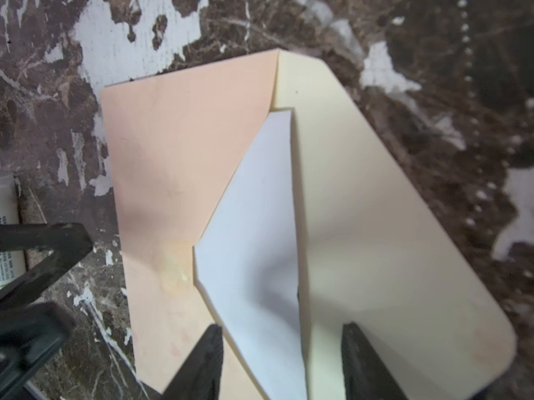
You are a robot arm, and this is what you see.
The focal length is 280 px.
<question>Facing the same way as the lens, would the envelope be off to your right or left?</question>
<answer>left</answer>
<question>Suppose the picture is rotated 180 degrees. Which side of the gripper would the envelope then be on, right or left?</question>
<answer>right</answer>
